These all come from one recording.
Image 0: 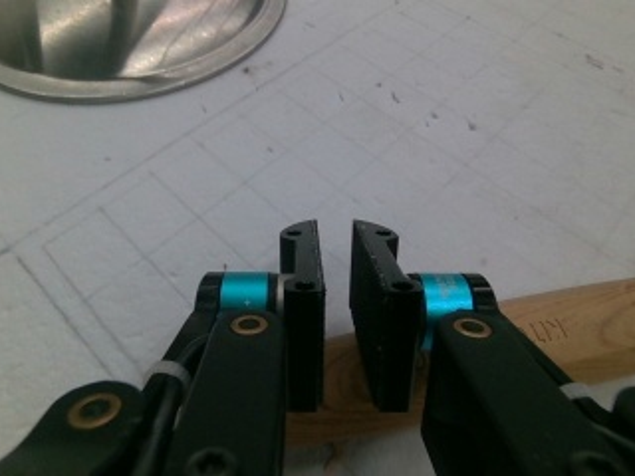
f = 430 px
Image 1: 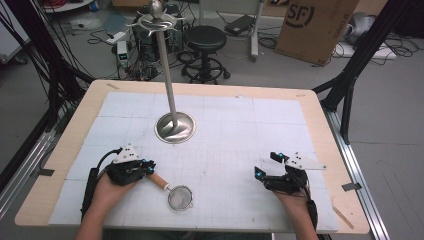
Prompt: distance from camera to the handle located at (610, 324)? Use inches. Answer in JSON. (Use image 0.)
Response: {"estimate_in": 3.7}

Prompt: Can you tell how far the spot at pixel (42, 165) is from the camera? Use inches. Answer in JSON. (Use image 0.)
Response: {"estimate_in": 5.5}

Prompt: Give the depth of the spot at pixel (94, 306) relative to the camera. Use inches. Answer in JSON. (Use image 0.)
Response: {"estimate_in": 4.5}

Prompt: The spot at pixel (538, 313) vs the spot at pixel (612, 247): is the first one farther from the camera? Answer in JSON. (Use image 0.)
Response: {"estimate": false}

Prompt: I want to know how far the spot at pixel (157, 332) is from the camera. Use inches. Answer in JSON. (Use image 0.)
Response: {"estimate_in": 4.4}

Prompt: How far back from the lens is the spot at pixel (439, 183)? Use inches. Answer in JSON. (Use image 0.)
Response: {"estimate_in": 5.8}

